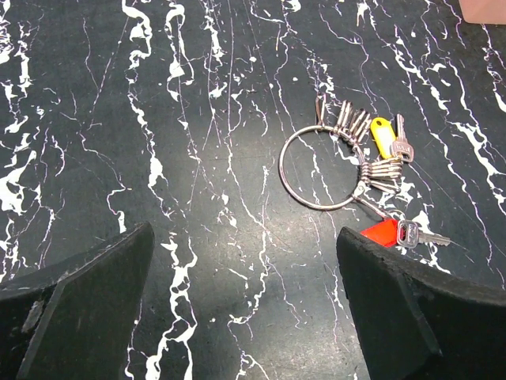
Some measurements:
Operator: Looking at this photo's reflection in a mirror, which side of the picture is the small red-headed key at (x=383, y=233) on, left or right?
Robot: Left
Operator: Which image direction, right or left, takes a centred tool away from the small red-headed key at (x=383, y=233)?
Robot: Left
